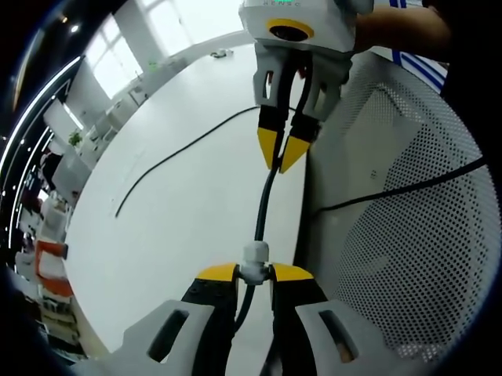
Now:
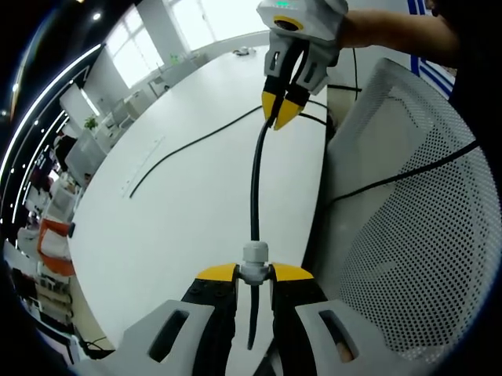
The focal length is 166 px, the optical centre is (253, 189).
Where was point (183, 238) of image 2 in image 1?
[174, 253]
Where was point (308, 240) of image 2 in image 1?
[299, 246]
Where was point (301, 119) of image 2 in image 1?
hidden
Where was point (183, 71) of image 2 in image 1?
[162, 78]
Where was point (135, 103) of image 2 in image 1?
[117, 113]
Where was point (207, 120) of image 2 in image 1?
[187, 128]
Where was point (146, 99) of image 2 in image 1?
[127, 108]
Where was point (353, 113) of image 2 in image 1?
[336, 111]
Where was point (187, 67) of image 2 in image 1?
[166, 74]
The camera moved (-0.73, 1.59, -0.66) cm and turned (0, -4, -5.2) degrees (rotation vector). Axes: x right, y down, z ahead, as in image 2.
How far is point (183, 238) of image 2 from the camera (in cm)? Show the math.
Match in image 1: (174, 253)
Lens distortion: too large to triangulate
Depth by eye ~ 30.4 cm
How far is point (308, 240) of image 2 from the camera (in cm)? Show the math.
Match in image 1: (299, 246)
Lens distortion: small
Without the rotation = (299, 246) rotated by (0, 4, 5.2) degrees = (306, 252)
Parallax in y = 252 - 240 = 12 px
Pixels from centre = 252 - 189 = 63 px
Depth = (focal length * move down - pixels from centre * move ahead) / parallax = (166 * 1.59 - 63 * (-0.66)) / 12 = (263.94 - (-41.58)) / 12 = 305.52 / 12 = 25.5 cm
